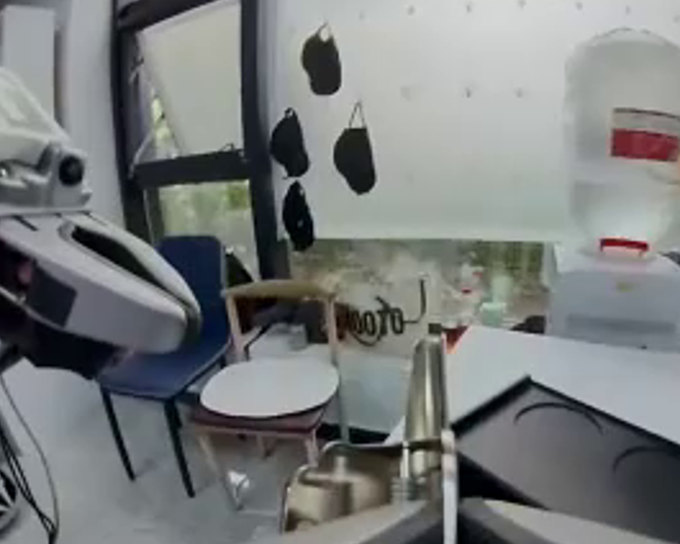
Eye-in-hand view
which nearer the container at (609, 463) vs the point at (270, 447):
container at (609, 463)
the point at (224, 114) z distance from camera (feet):
6.0
deeper of the point at (642, 465) and the point at (296, 52):
point at (296, 52)
the point at (409, 345) camera distance (feet):
4.4
the point at (106, 383) distance to camera (feet):
4.2
the point at (527, 270) observed depth (feet):
4.6
